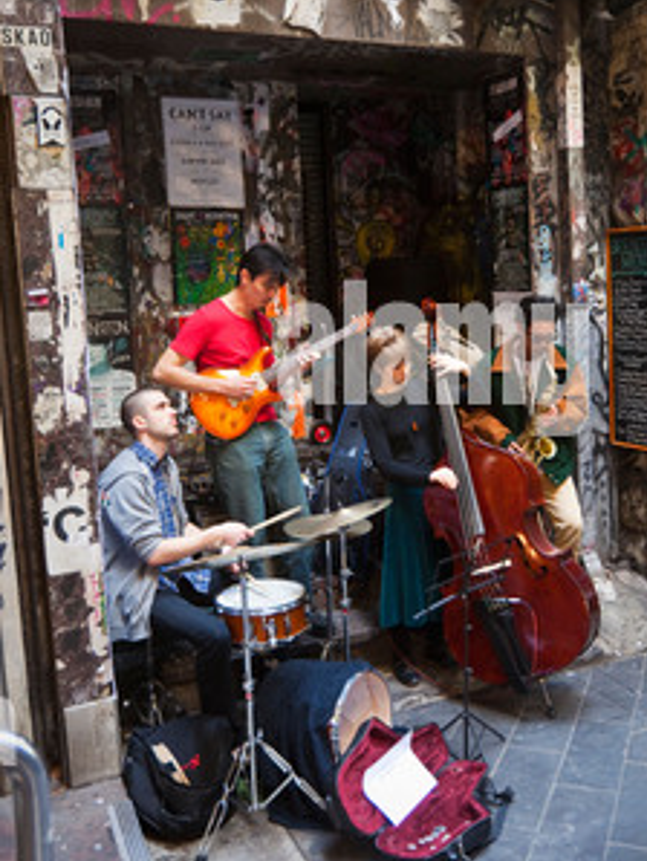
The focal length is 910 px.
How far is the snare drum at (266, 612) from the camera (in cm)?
364.6
